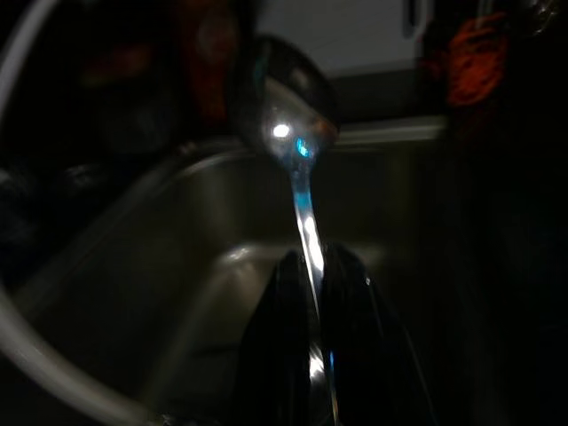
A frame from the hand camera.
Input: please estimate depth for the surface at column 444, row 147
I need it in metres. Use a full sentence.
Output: Measured from the camera, the surface at column 444, row 147 is 0.405 metres away.
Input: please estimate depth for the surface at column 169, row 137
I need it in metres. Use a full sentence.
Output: Measured from the camera, the surface at column 169, row 137 is 0.565 metres away.
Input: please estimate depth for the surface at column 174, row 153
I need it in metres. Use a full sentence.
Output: Measured from the camera, the surface at column 174, row 153 is 0.544 metres away.
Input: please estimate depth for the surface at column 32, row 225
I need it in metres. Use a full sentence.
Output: Measured from the camera, the surface at column 32, row 225 is 0.398 metres away.
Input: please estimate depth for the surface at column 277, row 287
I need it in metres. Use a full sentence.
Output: Measured from the camera, the surface at column 277, row 287 is 0.084 metres away.
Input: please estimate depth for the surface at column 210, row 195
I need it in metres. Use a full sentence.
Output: Measured from the camera, the surface at column 210, row 195 is 0.552 metres away.
